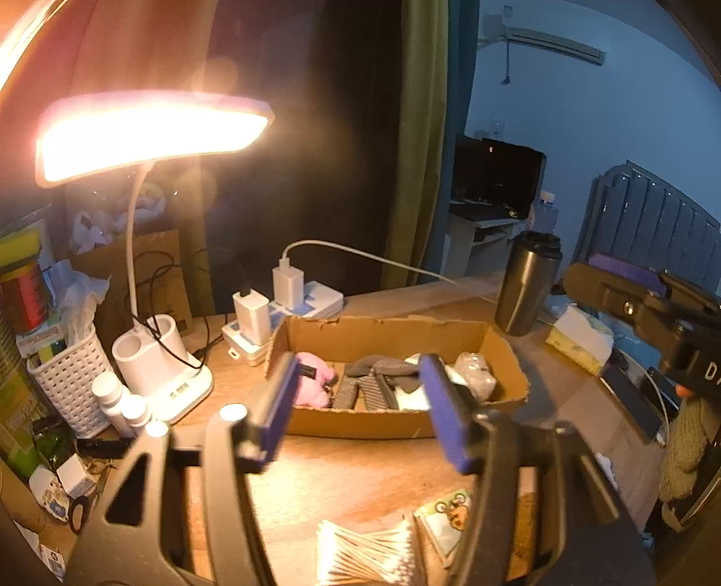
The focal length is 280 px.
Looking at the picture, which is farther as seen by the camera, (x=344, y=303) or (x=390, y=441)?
(x=344, y=303)

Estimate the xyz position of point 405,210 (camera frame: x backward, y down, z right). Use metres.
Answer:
(-0.897, -0.272, 0.158)

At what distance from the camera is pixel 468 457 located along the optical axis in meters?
0.062

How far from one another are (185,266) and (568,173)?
7.161 ft

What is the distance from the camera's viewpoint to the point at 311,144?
71.4cm

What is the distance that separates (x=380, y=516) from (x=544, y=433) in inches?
7.72

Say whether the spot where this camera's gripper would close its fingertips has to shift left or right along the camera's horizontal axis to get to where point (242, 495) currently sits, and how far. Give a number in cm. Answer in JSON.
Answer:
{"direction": "left", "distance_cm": 2.6}

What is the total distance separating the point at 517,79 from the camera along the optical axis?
4.299 feet

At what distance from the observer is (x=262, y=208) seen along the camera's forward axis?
68.0 cm

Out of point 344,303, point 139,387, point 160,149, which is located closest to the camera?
point 160,149

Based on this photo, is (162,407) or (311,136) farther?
(311,136)

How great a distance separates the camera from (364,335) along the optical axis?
1.072ft

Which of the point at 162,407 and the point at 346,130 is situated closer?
the point at 162,407

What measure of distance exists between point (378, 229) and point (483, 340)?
0.775 meters

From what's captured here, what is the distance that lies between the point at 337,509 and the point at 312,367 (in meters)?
0.153

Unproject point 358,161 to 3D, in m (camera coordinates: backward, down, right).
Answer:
(-0.852, -0.433, -0.001)

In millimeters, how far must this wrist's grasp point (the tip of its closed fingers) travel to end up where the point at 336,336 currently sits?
198

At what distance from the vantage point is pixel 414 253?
1.042 meters

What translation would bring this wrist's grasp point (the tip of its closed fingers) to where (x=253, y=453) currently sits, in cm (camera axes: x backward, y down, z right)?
(6.8, 1.0, -2.9)

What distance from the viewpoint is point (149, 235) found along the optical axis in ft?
0.795

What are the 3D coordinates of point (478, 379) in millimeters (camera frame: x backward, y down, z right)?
(-268, 96, 130)

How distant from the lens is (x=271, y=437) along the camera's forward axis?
71mm

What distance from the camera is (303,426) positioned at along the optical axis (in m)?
0.232

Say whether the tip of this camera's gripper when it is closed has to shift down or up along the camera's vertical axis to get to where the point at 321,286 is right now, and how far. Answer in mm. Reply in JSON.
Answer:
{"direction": "up", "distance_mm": 44}

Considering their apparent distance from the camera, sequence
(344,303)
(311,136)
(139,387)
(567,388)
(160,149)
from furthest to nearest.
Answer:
(311,136) → (344,303) → (567,388) → (139,387) → (160,149)

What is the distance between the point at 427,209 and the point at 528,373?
755mm

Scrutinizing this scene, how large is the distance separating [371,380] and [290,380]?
21.0cm
